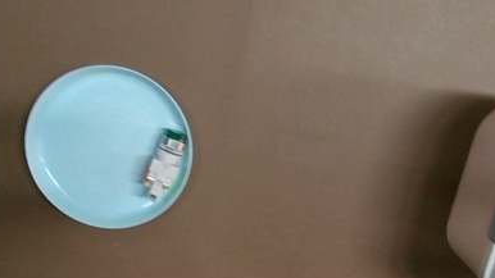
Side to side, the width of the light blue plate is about 188mm.
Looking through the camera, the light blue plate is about 559mm away.
